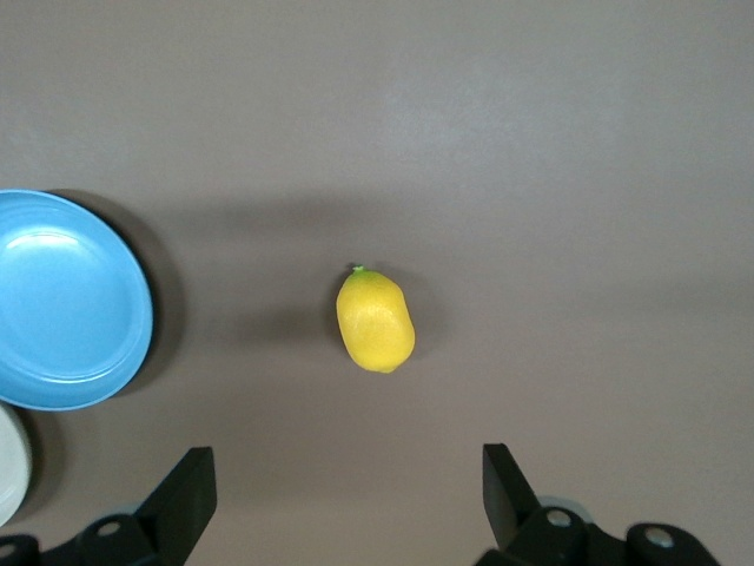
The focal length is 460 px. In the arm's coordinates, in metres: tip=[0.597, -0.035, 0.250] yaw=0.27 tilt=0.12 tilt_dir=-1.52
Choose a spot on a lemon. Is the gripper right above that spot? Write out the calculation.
Lemon: at (375, 324)
Spot straight below the gripper: (369, 302)
Gap right in the picture ≈ 0.005 m
Gap up in the picture ≈ -0.017 m
Picture right, in the arm's axes = (cos(yaw), sin(yaw)) = (cos(0.27), sin(0.27)) = (0.964, 0.267)
Picture up, in the arm's axes = (-sin(yaw), cos(yaw)) = (-0.267, 0.964)
Move = gap right * picture right + gap up * picture up = 0.005 * (0.964, 0.267) + (-0.017) * (-0.267, 0.964) = (0.009, -0.015) m
New position = tip + move = (0.597, -0.035) + (0.009, -0.015) = (0.606, -0.050) m
Distance to move = sqrt(0.009^2 + (-0.015)^2) = 0.017 m
Lined up (within 0.02 m)? 0.017 < 0.02, so yes
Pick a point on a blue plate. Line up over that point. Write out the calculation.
Blue plate: at (74, 289)
Spot straight below the gripper: (369, 302)
Gap right in the picture ≈ -0.266 m
Gap up in the picture ≈ 0.001 m
Picture right, in the arm's axes = (cos(yaw), sin(yaw)) = (cos(0.27), sin(0.27)) = (0.964, 0.267)
Picture up, in the arm's axes = (-sin(yaw), cos(yaw)) = (-0.267, 0.964)
Move = gap right * picture right + gap up * picture up = -0.266 * (0.964, 0.267) + 0.001 * (-0.267, 0.964) = (-0.257, -0.070) m
New position = tip + move = (0.597, -0.035) + (-0.257, -0.070) = (0.340, -0.105) m
Distance to move = sqrt((-0.257)^2 + (-0.070)^2) = 0.266 m
Already lined up (within 0.02 m)? 0.266 >= 0.02, so no
